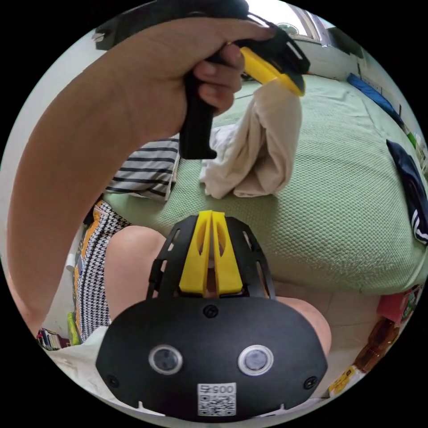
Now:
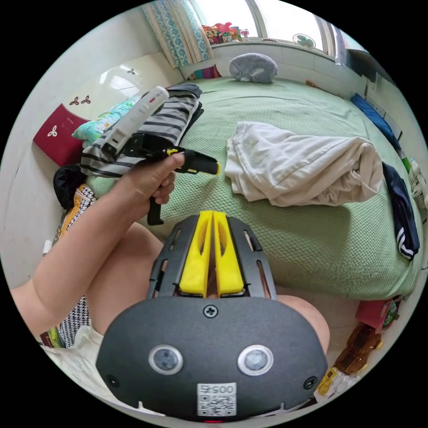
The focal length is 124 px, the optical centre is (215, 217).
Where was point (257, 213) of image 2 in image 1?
[255, 212]
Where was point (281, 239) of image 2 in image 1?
[279, 236]
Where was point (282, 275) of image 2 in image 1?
[285, 273]
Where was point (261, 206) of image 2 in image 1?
[257, 205]
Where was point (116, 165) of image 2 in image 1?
[127, 182]
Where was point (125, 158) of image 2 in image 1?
[133, 175]
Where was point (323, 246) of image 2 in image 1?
[326, 240]
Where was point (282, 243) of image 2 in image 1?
[281, 240]
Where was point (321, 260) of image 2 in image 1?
[324, 255]
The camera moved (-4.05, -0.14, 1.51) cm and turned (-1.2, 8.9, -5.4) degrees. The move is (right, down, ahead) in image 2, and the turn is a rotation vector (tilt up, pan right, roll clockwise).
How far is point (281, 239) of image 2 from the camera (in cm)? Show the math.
In image 1: (279, 236)
Lens distortion: too large to triangulate
Depth ~ 20.5 cm
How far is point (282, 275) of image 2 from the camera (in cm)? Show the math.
In image 1: (285, 273)
Lens distortion: too large to triangulate
Depth ~ 21.3 cm
